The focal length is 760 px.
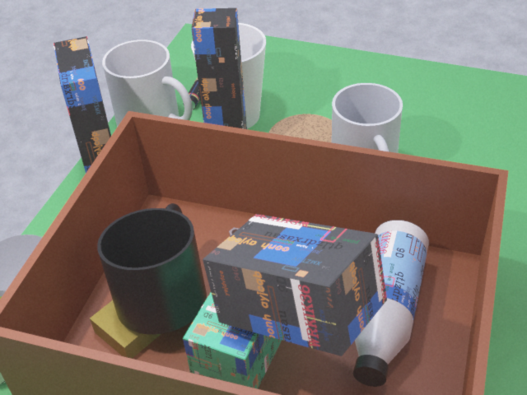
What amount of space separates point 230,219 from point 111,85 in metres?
0.227

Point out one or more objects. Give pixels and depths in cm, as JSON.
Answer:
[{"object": "mug", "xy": [157, 285], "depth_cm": 68.0}]

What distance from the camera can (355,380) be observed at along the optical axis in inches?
27.87

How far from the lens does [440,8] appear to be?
2891mm

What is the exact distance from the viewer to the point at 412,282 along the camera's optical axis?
72.8cm

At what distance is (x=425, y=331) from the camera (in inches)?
29.27

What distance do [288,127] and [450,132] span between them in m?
0.205

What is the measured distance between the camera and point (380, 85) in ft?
2.853

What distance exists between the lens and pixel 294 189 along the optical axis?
2.701 ft

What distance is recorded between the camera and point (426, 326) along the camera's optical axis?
74.8 centimetres

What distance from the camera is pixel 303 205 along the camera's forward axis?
32.91 inches

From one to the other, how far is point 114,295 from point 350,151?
0.885 feet

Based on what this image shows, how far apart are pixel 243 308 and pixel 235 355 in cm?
4.9

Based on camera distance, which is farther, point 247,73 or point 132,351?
point 247,73

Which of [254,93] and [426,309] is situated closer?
[426,309]

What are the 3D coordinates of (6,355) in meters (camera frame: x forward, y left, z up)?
(0.640, 0.217, -0.133)

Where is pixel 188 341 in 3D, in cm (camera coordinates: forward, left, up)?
(66.3, 6.6, -12.5)

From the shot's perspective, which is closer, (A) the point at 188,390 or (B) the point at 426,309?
(A) the point at 188,390
